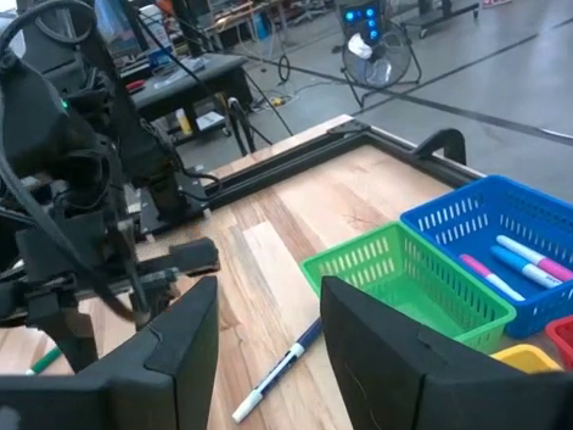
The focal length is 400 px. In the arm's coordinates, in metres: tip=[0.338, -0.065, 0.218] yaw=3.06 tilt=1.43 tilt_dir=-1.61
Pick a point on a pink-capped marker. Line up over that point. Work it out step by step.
Pink-capped marker: pixel (528, 253)
Spot straight below the gripper: below the image
Gap right in the image: about 0.214 m
Gap up in the image: about 0.215 m
Image right, in the arm's axes = (cos(yaw), sin(yaw)) = (cos(3.06), sin(3.06)) = (-0.997, 0.082)
Image up, in the arm's axes = (-sin(yaw), cos(yaw)) = (-0.082, -0.997)
Move = gap right * image right + gap up * image up = 0.214 * (-0.997, 0.082) + 0.215 * (-0.082, -0.997) = (-0.231, -0.197) m
New position = tip + move = (0.338, -0.065) + (-0.231, -0.197) = (0.107, -0.262) m
Distance to move = sqrt((-0.231)^2 + (-0.197)^2) = 0.304 m
Lined up to begin with (within 0.02 m)? 0.304 >= 0.02, so no
